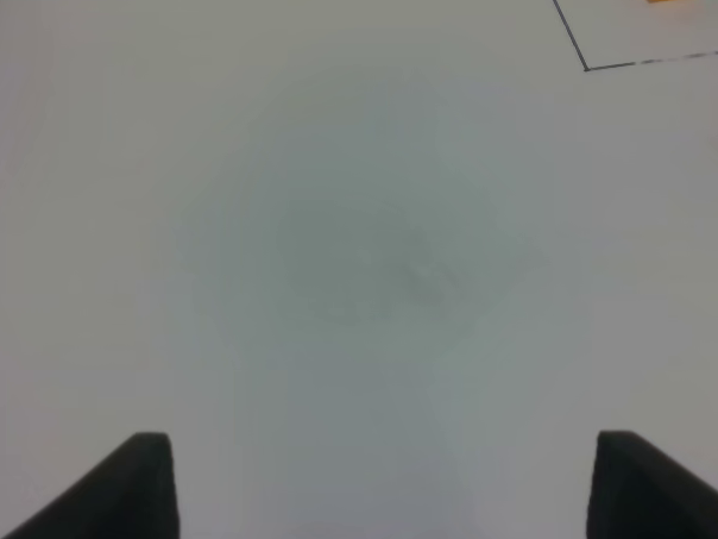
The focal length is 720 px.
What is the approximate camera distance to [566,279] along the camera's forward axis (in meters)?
0.416

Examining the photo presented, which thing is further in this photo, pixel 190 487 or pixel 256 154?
pixel 256 154

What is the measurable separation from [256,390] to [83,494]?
0.981ft

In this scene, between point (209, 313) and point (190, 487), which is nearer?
point (190, 487)

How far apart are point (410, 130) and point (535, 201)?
0.100 metres

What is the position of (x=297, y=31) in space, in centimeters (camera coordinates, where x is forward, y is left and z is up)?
(56.0, 4.7, 18.3)

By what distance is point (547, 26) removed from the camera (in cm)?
54.3

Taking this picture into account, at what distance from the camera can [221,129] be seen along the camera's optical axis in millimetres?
504

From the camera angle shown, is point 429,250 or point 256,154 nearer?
point 429,250

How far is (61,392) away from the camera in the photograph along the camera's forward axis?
39.7cm

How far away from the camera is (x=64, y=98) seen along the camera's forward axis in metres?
0.532

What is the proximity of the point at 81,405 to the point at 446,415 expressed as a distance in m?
0.195

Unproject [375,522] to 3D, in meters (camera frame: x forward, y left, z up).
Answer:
(0.346, -0.008, -0.121)

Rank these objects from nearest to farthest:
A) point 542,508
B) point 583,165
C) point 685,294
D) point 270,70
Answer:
point 542,508
point 685,294
point 583,165
point 270,70

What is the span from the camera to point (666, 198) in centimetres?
44.5

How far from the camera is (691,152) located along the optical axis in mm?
464

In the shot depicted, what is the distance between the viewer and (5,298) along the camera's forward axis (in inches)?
17.12

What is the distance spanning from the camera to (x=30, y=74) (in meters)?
0.551

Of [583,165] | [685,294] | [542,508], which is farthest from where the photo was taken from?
[583,165]

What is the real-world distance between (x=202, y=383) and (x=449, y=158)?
214mm

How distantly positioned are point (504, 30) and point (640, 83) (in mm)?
108

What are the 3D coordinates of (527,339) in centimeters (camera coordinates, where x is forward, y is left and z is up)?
(39.6, -9.2, -3.8)

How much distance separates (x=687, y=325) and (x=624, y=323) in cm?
3.3
